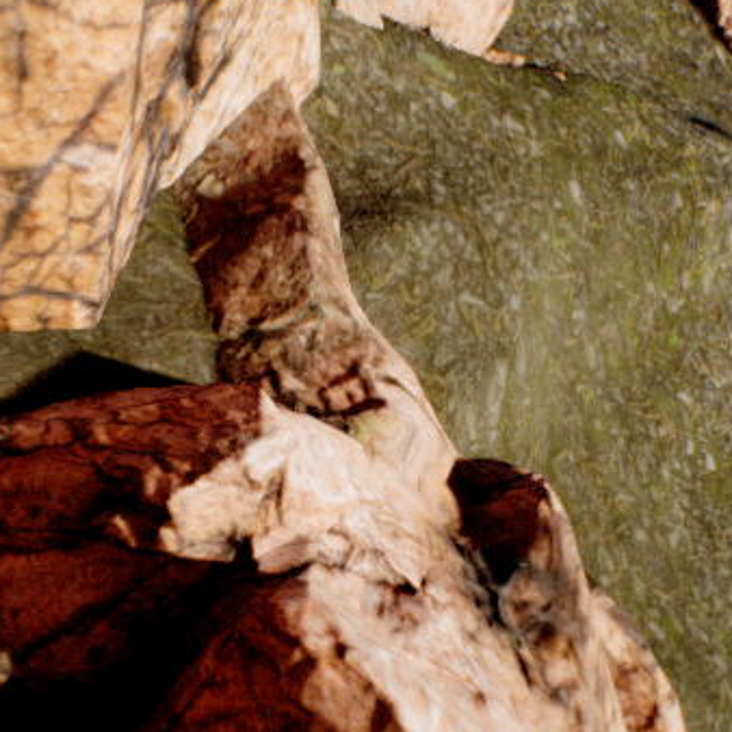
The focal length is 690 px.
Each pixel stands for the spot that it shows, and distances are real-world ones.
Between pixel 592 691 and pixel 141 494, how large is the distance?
12.0 meters

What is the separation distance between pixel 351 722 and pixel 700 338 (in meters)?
35.7

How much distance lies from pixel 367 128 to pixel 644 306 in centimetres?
1689

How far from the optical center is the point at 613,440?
97.2 feet

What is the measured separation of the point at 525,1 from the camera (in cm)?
5372

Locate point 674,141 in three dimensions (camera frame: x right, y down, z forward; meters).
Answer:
(17.00, -11.80, 41.39)

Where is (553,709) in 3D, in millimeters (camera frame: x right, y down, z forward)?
(4404, 8088, 15111)

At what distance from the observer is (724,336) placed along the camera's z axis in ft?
133

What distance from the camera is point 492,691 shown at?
44.2 ft

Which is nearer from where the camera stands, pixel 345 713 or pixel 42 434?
pixel 345 713

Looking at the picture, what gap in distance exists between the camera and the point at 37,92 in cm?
1181

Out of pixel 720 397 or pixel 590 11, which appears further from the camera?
pixel 590 11

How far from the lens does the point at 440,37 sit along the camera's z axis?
34.5 meters

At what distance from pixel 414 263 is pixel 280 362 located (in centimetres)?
734

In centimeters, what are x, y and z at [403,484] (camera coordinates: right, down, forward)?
(98, 320, 1790)

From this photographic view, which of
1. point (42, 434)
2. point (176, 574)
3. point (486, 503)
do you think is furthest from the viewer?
point (486, 503)

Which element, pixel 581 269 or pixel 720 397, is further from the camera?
pixel 720 397

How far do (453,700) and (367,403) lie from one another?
7815mm

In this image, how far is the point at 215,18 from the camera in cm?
1458

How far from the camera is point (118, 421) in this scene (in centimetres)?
1339

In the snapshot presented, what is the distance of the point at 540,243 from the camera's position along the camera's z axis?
94.2 feet

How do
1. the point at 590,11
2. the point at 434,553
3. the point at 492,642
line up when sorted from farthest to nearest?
1. the point at 590,11
2. the point at 434,553
3. the point at 492,642

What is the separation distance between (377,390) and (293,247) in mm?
4688
